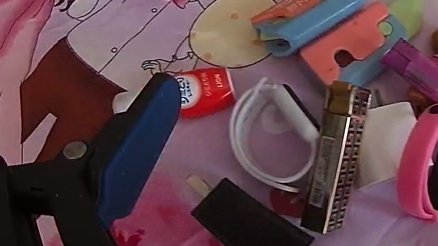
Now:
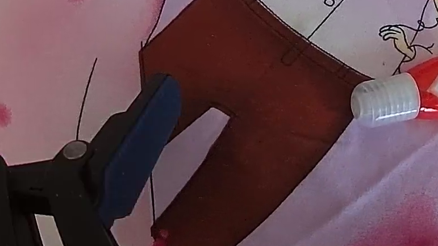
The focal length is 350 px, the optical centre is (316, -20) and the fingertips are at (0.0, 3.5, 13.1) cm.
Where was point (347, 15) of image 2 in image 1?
[122, 57]
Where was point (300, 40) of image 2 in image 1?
[95, 73]
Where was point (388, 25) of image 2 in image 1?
[149, 60]
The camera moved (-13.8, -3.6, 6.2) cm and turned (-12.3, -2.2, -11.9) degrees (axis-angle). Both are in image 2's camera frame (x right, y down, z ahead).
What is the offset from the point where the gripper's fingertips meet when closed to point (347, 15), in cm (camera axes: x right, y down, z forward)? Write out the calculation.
Same point in image 1: (122, 57)
Lens distortion: too large to triangulate
Depth ~ 15.1 cm
Right of the camera = (x - centre x) * depth / focal length = (347 - 316) * 15.1 / 350 = 1.3 cm
Down from the camera = (y - centre y) * depth / focal length = (15 - (-20)) * 15.1 / 350 = 1.5 cm
Offset = (right, down, depth) - fingertips = (1.3, 1.5, 15.1) - (0.0, 3.5, 13.1) = (1.3, -2.0, 2.0) cm
Between the fingers? no
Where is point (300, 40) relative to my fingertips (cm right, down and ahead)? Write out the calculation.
Same point in image 1: (95, 73)
Lens distortion: too large to triangulate
Depth ~ 14.1 cm
Right of the camera = (x - centre x) * depth / focal length = (300 - 316) * 14.1 / 350 = -0.6 cm
Down from the camera = (y - centre y) * depth / focal length = (40 - (-20)) * 14.1 / 350 = 2.4 cm
Offset = (right, down, depth) - fingertips = (-0.6, 2.4, 14.1) - (0.0, 3.5, 13.1) = (-0.6, -1.1, 1.0) cm
Between the fingers? maybe
